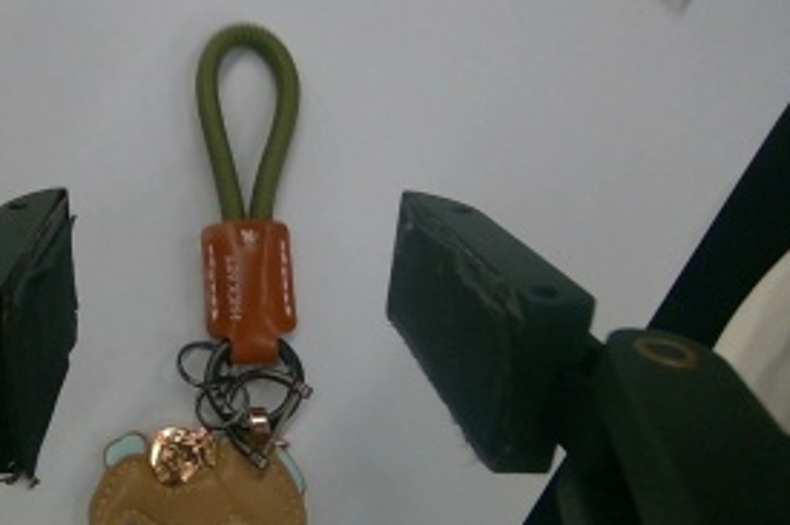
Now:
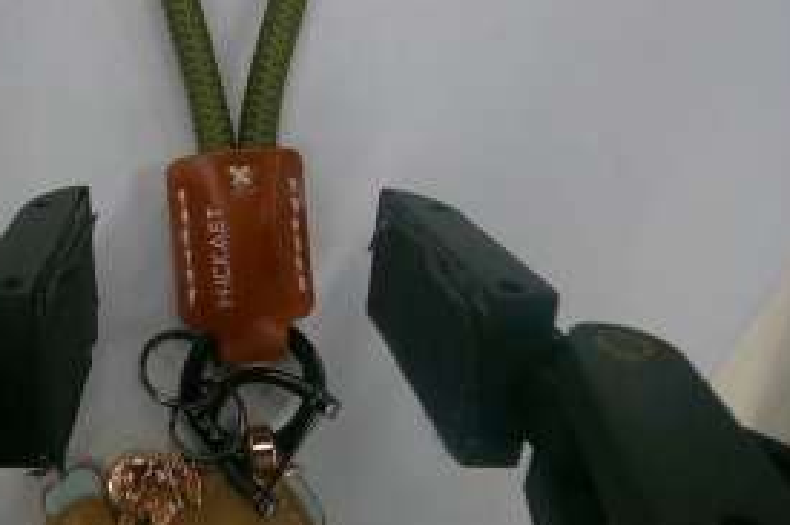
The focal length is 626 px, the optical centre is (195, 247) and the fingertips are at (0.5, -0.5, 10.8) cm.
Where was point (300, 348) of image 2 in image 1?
[285, 353]
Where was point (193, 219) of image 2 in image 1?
[218, 264]
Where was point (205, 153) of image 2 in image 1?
[226, 222]
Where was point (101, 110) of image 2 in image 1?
[161, 197]
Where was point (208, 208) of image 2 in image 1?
[227, 256]
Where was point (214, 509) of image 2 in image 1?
[224, 466]
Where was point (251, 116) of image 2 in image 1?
[256, 200]
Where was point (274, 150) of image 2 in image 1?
[270, 223]
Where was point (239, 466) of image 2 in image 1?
[242, 434]
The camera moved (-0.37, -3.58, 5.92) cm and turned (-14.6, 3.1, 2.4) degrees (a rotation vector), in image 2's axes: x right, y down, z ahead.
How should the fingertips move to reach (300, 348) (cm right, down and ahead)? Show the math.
Same point in image 1: (285, 353)
Lens distortion: small
With the camera's turn undone = (285, 353) rotated by (14.6, -3.1, -2.4) degrees = (251, 189)
Shift in y = 189 - 348 = -159 px
Pixels from centre = 189 - 247 = -58 px
Depth = (focal length * move down - pixels from centre * move ahead) / shift = (626 * (-3.58) - (-58) * 5.92) / (-159) = (-2241.08 - (-343.36)) / (-159) = -1897.72 / (-159) = 11.9 cm
Right of the camera = (x - centre x) * depth / focal length = (300 - 195) * 11.9 / 626 = 2.0 cm
Down from the camera = (y - centre y) * depth / focal length = (348 - 247) * 11.9 / 626 = 1.9 cm
From the fingertips = (right, down, depth) - fingertips = (2.0, 1.9, 11.9) - (0.5, -0.5, 10.8) = (1.5, 2.4, 1.1) cm
Is that point where the fingertips would close? no
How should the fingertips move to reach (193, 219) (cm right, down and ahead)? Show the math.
Same point in image 1: (218, 264)
Lens distortion: small
With the camera's turn undone = (218, 264) rotated by (14.6, -3.1, -2.4) degrees = (181, 102)
Shift in y = 102 - 219 = -117 px
Pixels from centre = 102 - 247 = -145 px
Depth = (focal length * move down - pixels from centre * move ahead) / shift = (626 * (-3.58) - (-145) * 5.92) / (-117) = (-2241.08 - (-858.4)) / (-117) = -1382.68 / (-117) = 11.8 cm
Right of the camera = (x - centre x) * depth / focal length = (193 - 195) * 11.8 / 626 = 0.0 cm
Down from the camera = (y - centre y) * depth / focal length = (219 - 247) * 11.8 / 626 = -0.5 cm
From the fingertips = (right, down, depth) - fingertips = (0.0, -0.5, 11.8) - (0.5, -0.5, 10.8) = (-0.5, 0.0, 1.0) cm
Is that point where the fingertips would close? maybe
